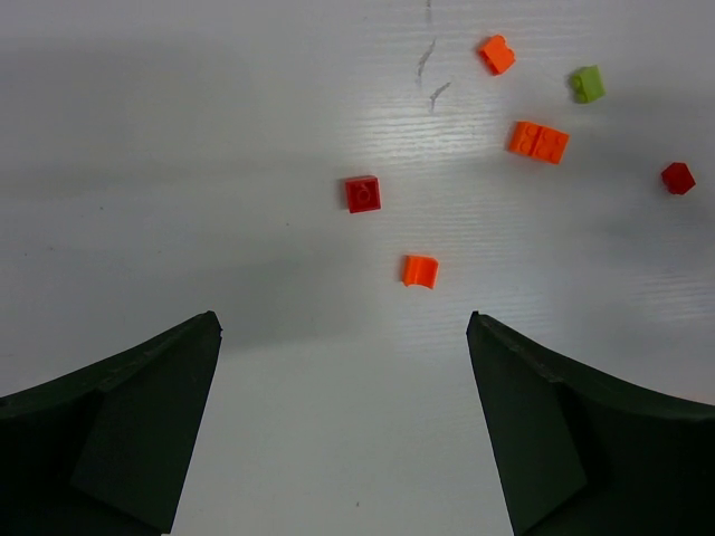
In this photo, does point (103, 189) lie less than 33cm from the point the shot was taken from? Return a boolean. True
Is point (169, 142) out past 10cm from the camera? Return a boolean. True
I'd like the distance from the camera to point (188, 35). 19.4cm.
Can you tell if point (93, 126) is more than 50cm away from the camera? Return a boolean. False
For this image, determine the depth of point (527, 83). 22.3cm.
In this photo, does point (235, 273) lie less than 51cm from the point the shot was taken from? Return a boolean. True
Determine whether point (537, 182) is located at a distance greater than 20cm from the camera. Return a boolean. True
